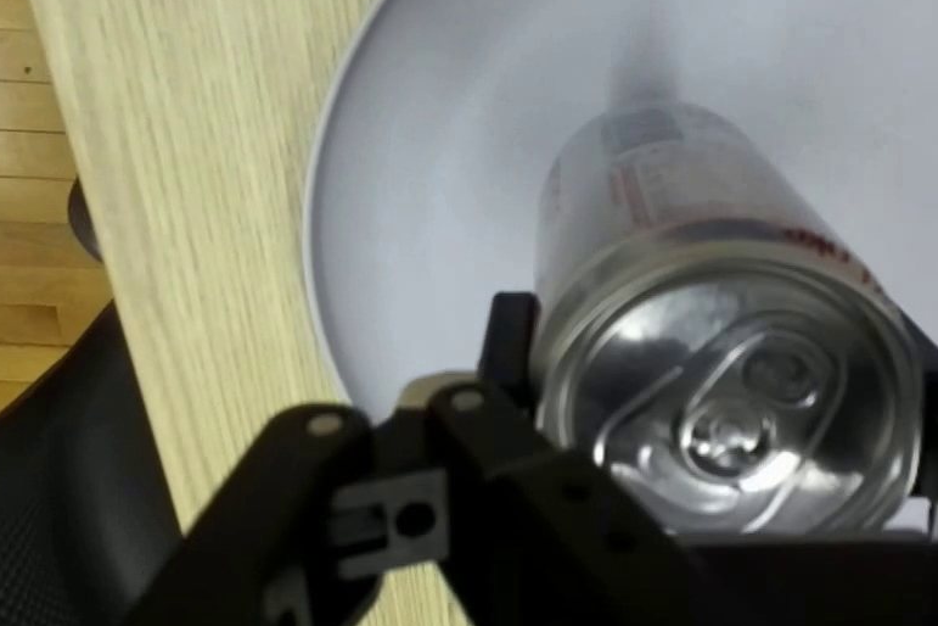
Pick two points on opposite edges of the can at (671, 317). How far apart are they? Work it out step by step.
True span ≈ 5.3 cm
Edge pixels: (543, 317), (902, 317)
Apparent span = 902 - 543 = 359 px
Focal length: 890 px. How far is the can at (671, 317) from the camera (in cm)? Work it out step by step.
Depth = focal length · true span / apparent span = 890 · 5.3 / 359 = 13.1 cm
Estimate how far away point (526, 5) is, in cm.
23.5
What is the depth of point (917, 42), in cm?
23.8
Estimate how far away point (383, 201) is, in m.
0.257
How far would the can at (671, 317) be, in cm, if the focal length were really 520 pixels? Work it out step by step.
Depth = focal length · true span / apparent span = 520 · 5.3 / 359 = 7.7 cm
